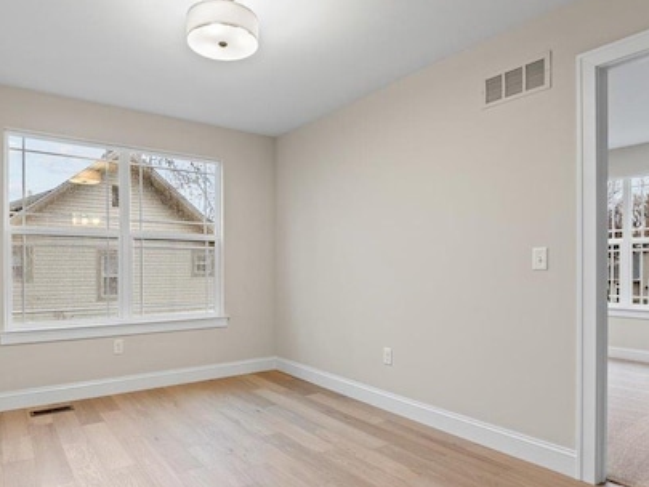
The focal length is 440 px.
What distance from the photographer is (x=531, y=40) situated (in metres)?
2.66

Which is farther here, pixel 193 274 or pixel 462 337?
pixel 193 274

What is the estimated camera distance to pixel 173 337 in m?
4.04

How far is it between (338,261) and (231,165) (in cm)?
153

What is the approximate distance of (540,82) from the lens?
261 centimetres

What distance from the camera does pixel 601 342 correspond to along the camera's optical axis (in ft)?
7.71

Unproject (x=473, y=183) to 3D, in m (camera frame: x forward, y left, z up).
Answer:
(2.91, -0.93, 0.37)

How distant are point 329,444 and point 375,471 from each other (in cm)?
43

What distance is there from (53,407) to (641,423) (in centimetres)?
432

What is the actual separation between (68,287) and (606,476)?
12.8ft

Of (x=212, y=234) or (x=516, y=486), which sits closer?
(x=516, y=486)

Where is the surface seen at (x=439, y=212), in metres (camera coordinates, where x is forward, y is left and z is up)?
(3.11, -0.77, 0.21)

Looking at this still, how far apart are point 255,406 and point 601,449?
2.25m

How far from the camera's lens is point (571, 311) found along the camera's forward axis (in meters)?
2.43

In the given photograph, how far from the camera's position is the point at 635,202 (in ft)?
19.2

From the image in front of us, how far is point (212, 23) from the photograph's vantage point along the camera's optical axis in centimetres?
220

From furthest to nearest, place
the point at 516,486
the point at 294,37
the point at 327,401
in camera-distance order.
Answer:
the point at 327,401 → the point at 294,37 → the point at 516,486

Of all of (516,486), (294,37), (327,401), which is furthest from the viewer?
(327,401)

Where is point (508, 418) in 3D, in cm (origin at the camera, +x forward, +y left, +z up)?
(266, -108, -104)

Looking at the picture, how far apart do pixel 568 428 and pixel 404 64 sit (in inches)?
96.7

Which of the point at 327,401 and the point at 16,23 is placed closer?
the point at 16,23

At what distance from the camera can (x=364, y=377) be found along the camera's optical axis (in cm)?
363

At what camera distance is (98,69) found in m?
3.08
